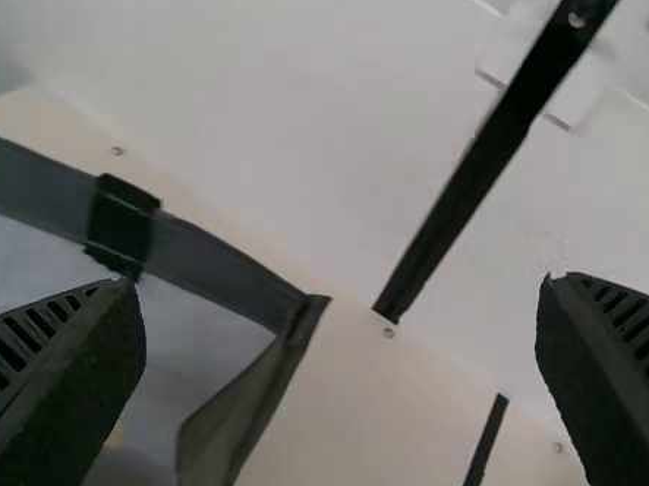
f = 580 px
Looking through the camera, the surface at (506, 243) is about 23.4in away.
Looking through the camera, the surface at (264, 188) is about 28.8in away.
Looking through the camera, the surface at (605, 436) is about 3.1in away.
